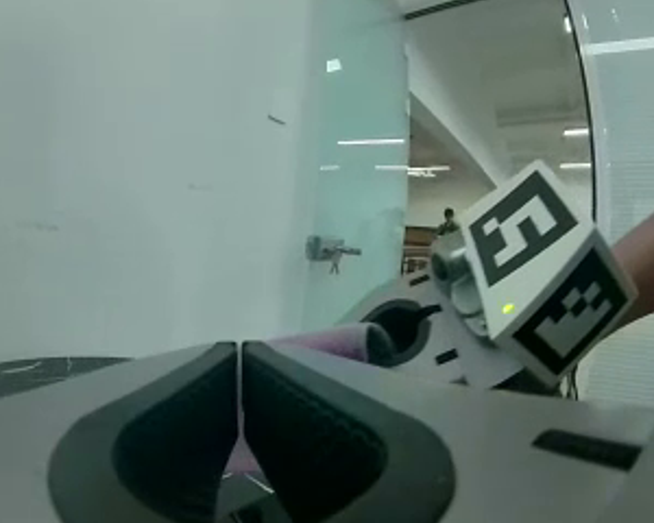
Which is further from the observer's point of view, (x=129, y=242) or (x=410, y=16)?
(x=410, y=16)

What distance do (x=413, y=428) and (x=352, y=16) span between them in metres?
1.62

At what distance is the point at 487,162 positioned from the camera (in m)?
4.32

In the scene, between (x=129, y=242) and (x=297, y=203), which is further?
(x=297, y=203)

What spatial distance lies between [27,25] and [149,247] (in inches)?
23.20

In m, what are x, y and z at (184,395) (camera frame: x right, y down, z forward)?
(-0.034, 0.036, 0.078)

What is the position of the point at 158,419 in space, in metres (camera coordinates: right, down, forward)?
(-0.037, 0.039, 0.069)

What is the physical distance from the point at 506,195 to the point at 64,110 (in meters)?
0.76

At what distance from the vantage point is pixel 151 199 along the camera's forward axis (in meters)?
0.70

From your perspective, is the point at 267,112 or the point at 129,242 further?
the point at 267,112

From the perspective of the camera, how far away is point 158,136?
68.4 cm

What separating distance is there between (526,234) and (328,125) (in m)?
1.15

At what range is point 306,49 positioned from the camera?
3.491ft

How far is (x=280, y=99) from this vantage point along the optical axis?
997mm

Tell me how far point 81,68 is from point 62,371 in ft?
2.15

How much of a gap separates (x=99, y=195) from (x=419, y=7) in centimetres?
198.3

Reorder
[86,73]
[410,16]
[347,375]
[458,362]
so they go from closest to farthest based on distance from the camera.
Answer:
[347,375]
[458,362]
[86,73]
[410,16]

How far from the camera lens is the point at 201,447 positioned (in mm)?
87

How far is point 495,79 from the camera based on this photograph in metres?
3.23

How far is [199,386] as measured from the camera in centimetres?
8.6

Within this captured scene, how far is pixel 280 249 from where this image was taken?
109.8cm

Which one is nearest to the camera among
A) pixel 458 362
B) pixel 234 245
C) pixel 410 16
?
pixel 458 362

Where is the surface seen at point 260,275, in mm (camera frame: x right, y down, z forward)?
(-207, 49, 1042)
